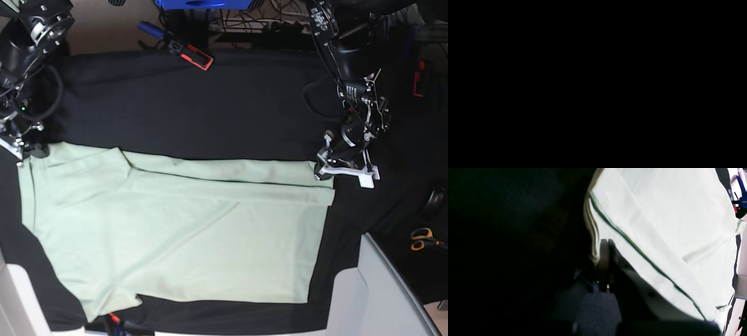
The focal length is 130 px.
**What is the distance between the camera and the shirt at (658,214)?
1: 0.387 meters 2: 0.248 meters 3: 0.159 meters 4: 0.102 meters**
3

**Going by depth from the camera, is the spot at (655,262) the nearer one relative to the spot at (540,208)?
1: Yes 2: No**
2

**Between the spot at (699,229) and the spot at (507,197), how far is it?
1: 0.287 meters 2: 0.168 meters**
1

**From where this photo was taken, how far away is the spot at (648,295)?
1: 0.032 meters 2: 0.118 meters 3: 0.227 meters 4: 0.062 meters**
4

**Checking: how far is the spot at (699,229) from my camera right now?
1: 0.232 meters 2: 0.125 meters 3: 0.067 meters**
1

**Is the camera more than 0.1 meters away from the spot at (685,198)?
1: Yes 2: No**
1

**I wonder if the spot at (507,197) is further away from the camera than the spot at (589,213).
1: No 2: Yes**
1

**Tell me the distance between the spot at (540,208) and the shirt at (658,214).
1: 0.075 meters 2: 0.136 meters**
2

